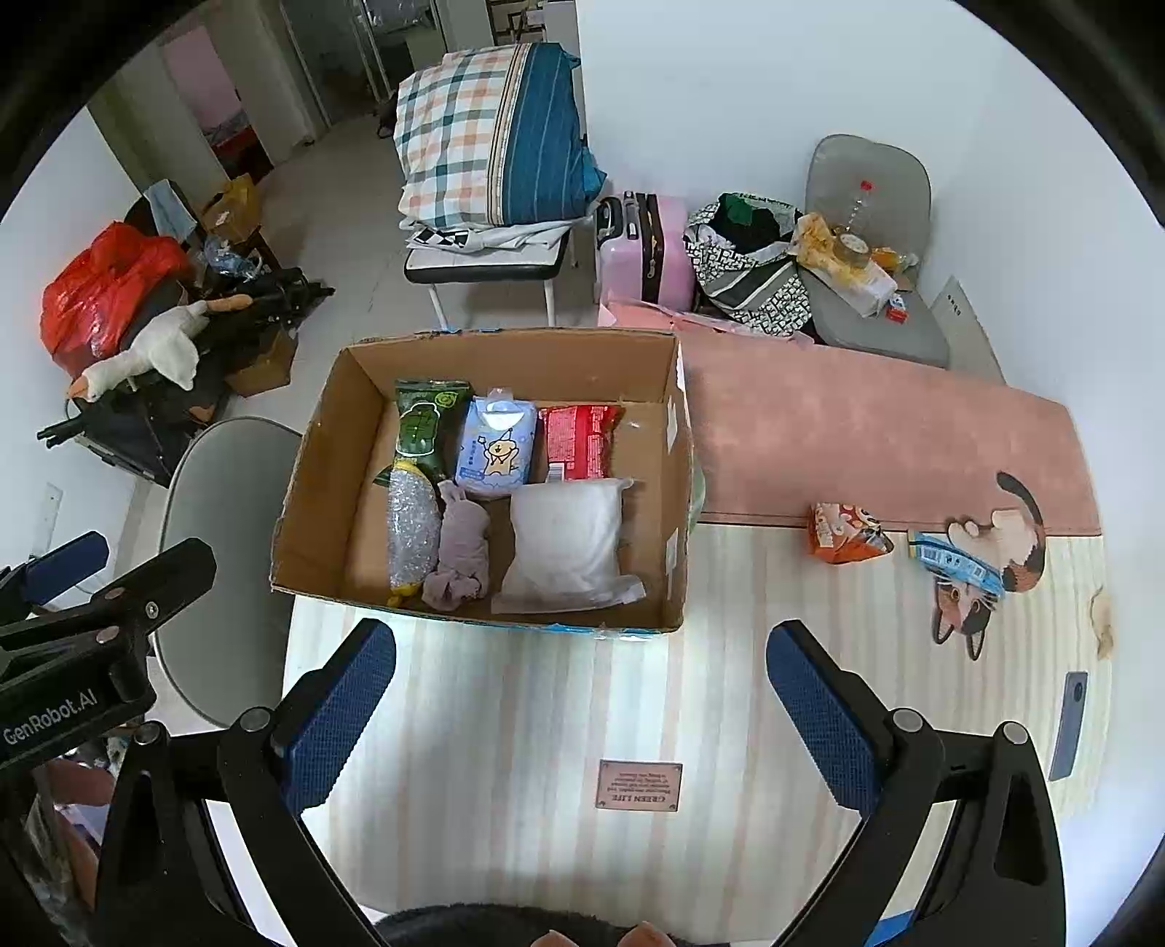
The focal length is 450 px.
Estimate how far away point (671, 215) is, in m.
0.933
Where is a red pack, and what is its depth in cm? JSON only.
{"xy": [579, 441], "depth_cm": 41.0}
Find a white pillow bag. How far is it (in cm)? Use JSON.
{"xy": [572, 551], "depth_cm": 35.3}
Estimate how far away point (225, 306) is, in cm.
116.8
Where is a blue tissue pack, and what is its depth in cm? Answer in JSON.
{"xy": [499, 449], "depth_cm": 42.9}
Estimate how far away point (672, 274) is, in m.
0.934
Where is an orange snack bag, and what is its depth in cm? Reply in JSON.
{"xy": [845, 536], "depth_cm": 34.9}
